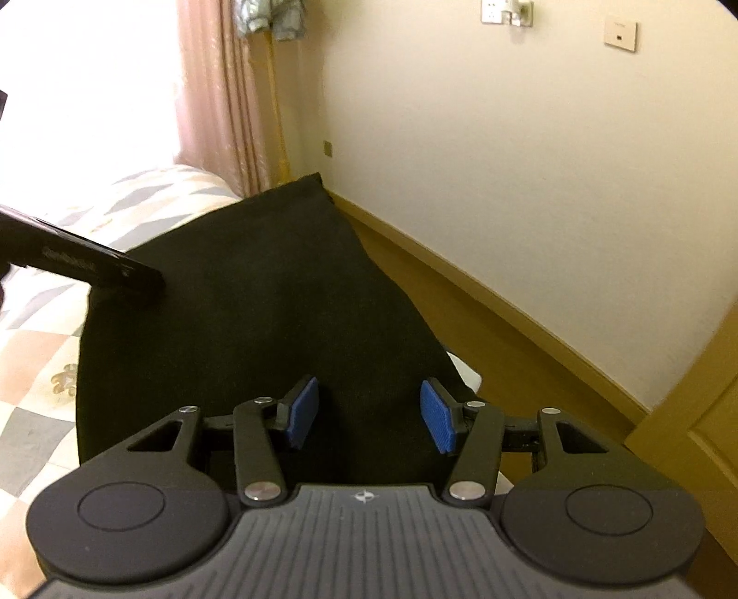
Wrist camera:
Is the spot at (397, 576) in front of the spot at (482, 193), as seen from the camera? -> yep
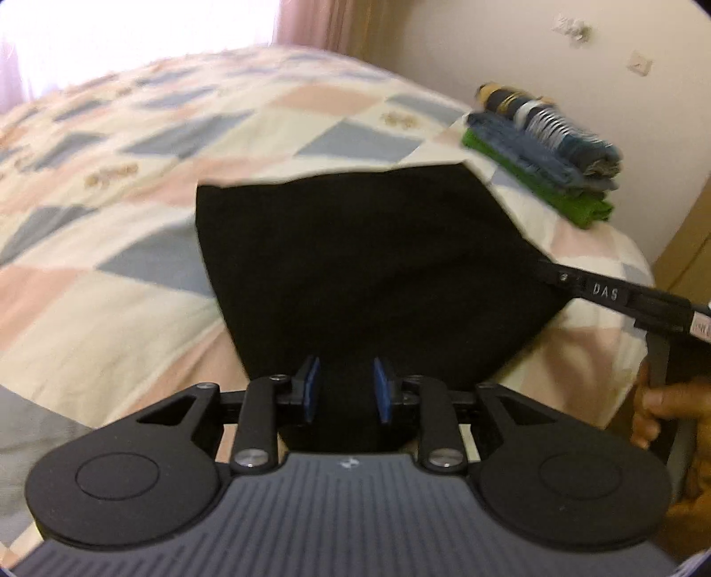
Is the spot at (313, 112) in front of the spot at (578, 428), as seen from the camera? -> nope
